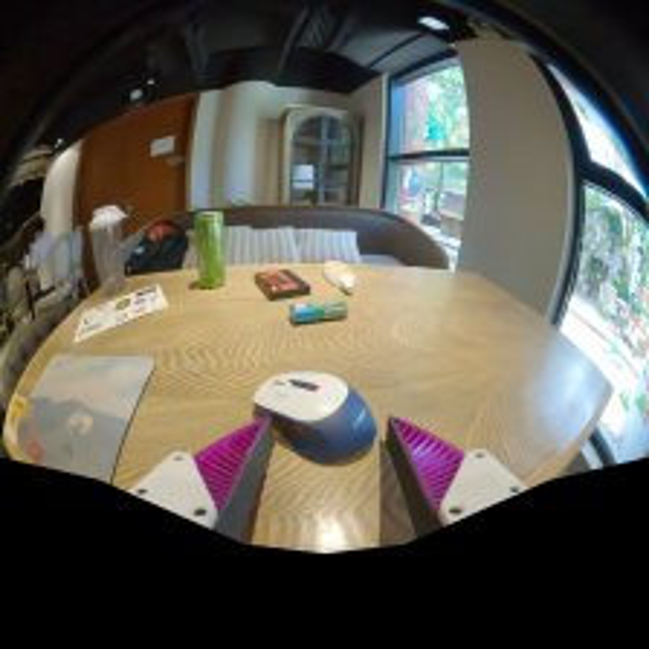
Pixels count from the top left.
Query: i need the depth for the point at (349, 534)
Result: 12.3 centimeters
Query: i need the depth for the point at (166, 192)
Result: 224.1 centimeters
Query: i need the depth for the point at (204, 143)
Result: 205.3 centimeters
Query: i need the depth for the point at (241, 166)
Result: 224.4 centimeters
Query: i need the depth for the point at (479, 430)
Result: 20.0 centimeters
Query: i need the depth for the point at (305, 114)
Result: 189.1 centimeters
